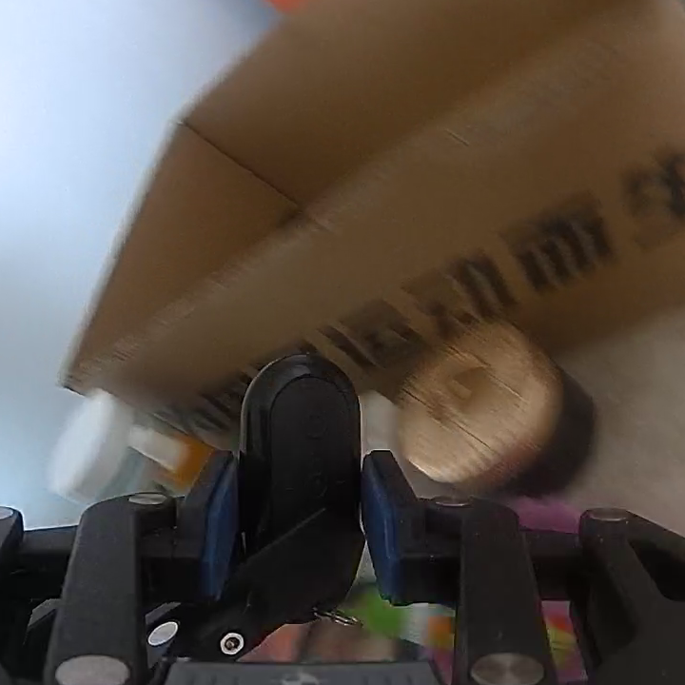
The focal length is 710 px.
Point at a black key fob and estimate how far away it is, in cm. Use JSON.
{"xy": [303, 459], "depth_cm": 12.7}
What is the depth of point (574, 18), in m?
0.346
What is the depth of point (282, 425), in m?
0.127
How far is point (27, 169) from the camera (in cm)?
102.1
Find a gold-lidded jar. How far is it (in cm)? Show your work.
Pixel: (483, 412)
Opposite edges: (436, 482), (554, 363)
Size in the image = √((554 - 436)² + (482 - 363)²) = 168 px
Real size ≈ 5.2 cm
Distance = focal length × real size / size in the image = 710 × 5.2 / 168 = 22.0 cm
